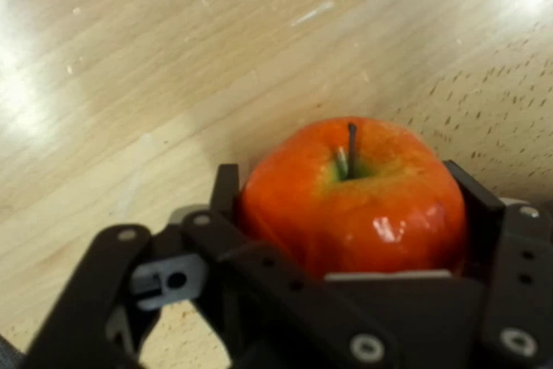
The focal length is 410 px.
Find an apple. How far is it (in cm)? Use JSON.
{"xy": [353, 208], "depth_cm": 11.1}
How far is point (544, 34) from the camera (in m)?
0.159
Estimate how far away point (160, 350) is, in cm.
18.9
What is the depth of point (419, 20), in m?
0.154
